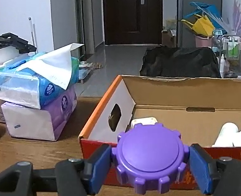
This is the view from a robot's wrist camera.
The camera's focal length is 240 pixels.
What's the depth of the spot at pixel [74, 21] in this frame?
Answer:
328.0 cm or so.
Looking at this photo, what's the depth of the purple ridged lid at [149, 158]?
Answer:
Somewhere near 14.1 cm.
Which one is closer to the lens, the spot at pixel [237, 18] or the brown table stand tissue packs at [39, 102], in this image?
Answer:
That would be the brown table stand tissue packs at [39, 102].
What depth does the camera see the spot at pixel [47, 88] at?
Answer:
It's roughly 36.1 cm from the lens.
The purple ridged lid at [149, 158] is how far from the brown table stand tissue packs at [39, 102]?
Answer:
I'd say 26.1 cm.
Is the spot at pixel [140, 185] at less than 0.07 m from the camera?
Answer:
No
